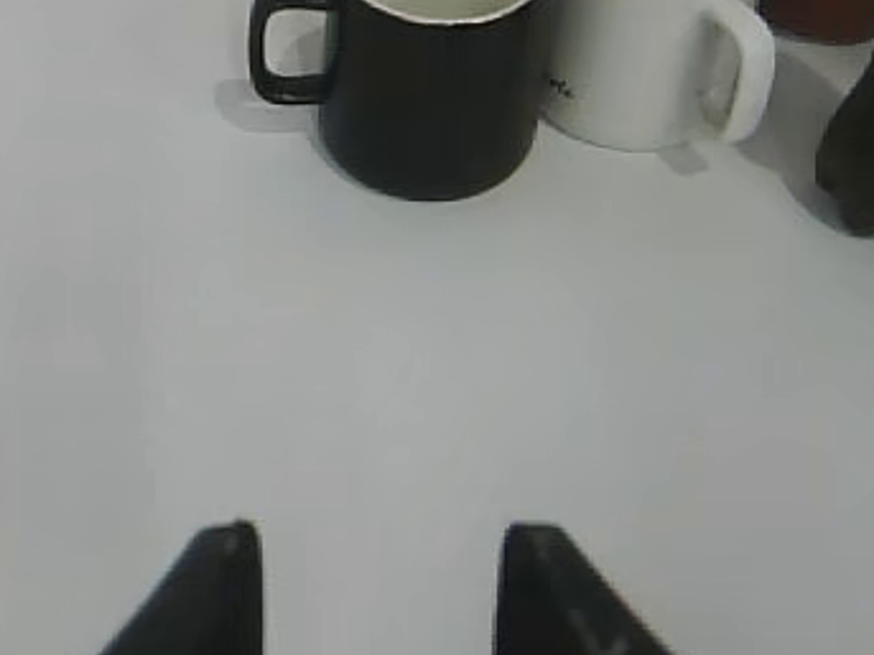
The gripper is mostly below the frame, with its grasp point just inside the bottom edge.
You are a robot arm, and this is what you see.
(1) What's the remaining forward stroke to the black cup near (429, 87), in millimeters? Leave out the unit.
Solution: 350
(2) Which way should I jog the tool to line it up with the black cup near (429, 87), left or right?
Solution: right
